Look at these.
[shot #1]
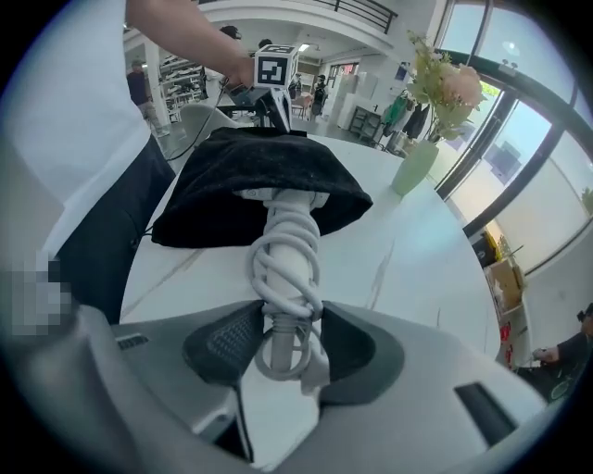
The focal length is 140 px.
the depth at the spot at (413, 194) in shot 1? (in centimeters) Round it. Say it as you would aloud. twenty-eight centimetres
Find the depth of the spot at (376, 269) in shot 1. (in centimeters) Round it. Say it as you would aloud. fifteen centimetres
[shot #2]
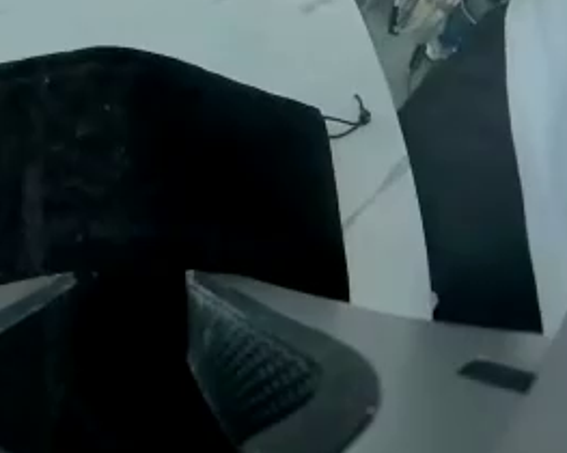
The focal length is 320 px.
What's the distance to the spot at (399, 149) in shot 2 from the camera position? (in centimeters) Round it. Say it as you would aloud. twenty-five centimetres
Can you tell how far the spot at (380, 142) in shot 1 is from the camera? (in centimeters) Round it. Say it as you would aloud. two hundred sixty-seven centimetres
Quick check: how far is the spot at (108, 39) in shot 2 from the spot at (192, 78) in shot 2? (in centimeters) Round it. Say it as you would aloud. ten centimetres
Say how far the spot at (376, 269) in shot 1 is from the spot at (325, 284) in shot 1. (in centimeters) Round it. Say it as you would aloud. seven centimetres
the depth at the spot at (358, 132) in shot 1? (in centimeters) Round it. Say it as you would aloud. three hundred eight centimetres
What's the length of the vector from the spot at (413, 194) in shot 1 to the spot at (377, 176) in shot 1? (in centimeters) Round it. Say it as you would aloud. eleven centimetres
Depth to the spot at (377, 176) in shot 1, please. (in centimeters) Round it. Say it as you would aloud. twenty-nine centimetres
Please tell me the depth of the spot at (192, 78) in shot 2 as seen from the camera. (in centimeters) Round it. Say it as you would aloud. fifteen centimetres
